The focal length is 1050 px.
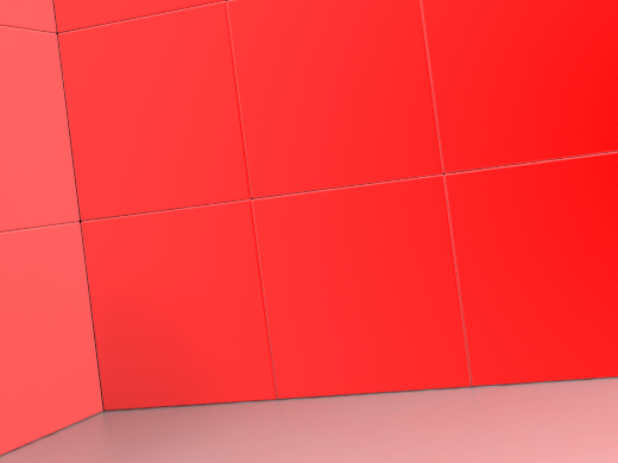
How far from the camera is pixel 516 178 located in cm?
237

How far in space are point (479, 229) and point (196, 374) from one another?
2.73 feet

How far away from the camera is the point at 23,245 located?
8.61 feet

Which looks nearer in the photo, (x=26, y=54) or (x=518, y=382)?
(x=518, y=382)

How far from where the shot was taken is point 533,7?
2322mm

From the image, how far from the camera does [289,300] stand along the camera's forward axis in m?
2.62

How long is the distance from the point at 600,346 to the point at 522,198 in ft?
1.22

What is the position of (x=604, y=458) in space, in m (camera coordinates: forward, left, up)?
(1.74, -0.49, -0.38)

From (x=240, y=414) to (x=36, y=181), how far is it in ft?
2.54

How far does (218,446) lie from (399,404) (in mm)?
420

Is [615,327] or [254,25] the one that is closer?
[615,327]

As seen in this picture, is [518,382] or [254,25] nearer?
[518,382]

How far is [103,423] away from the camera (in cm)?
270

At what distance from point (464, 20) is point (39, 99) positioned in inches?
43.4

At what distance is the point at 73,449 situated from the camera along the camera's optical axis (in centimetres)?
245

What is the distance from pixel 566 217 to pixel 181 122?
1.00m

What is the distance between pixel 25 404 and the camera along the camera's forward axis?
259 cm

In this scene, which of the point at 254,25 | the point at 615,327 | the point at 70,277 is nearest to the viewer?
the point at 615,327

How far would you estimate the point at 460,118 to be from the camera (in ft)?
7.91

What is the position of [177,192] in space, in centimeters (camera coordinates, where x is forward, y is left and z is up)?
(272, 33, 10)

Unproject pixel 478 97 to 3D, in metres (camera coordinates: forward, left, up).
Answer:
(2.39, -0.39, 0.31)

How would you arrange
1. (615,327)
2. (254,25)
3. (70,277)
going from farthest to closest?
1. (70,277)
2. (254,25)
3. (615,327)

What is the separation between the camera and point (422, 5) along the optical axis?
2.42 m
